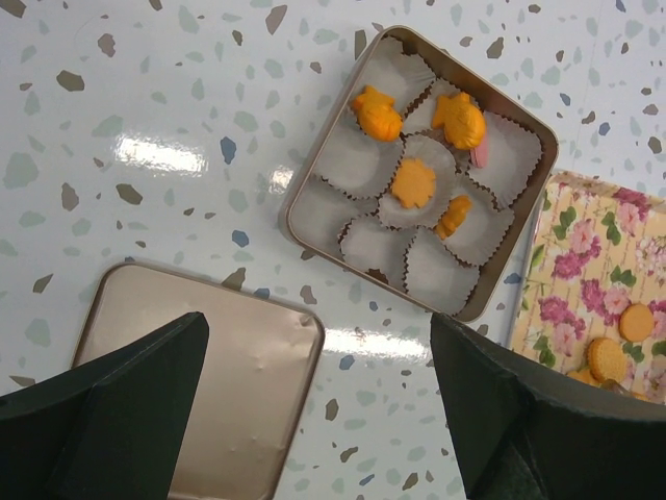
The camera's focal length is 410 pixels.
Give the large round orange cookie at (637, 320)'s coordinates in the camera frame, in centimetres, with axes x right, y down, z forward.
(32.3, 7.3, 43.6)
